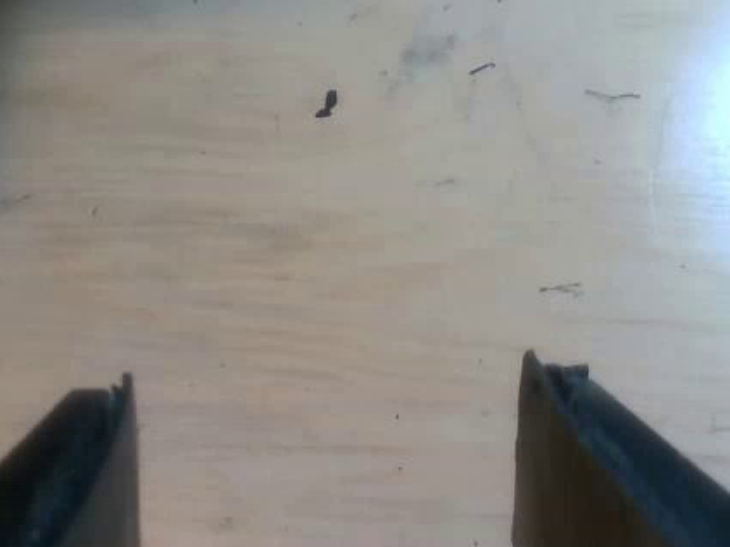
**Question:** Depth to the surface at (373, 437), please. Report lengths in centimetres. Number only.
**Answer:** 30.1

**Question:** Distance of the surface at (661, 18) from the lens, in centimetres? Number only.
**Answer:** 39.0

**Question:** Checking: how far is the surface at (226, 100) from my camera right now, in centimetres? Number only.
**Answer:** 37.7

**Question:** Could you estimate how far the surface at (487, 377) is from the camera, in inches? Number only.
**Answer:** 12.2

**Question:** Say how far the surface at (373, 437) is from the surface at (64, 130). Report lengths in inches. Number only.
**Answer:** 6.4

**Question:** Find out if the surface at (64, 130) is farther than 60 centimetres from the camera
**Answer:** no

